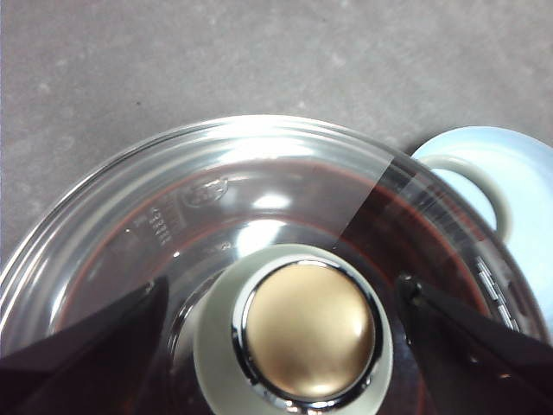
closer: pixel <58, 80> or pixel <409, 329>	pixel <409, 329>
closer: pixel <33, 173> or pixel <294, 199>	pixel <294, 199>
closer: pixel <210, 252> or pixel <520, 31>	pixel <210, 252>
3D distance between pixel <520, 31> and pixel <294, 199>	42.3 centimetres
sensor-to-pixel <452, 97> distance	42.4 centimetres
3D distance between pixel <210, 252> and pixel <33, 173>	20.5 centimetres
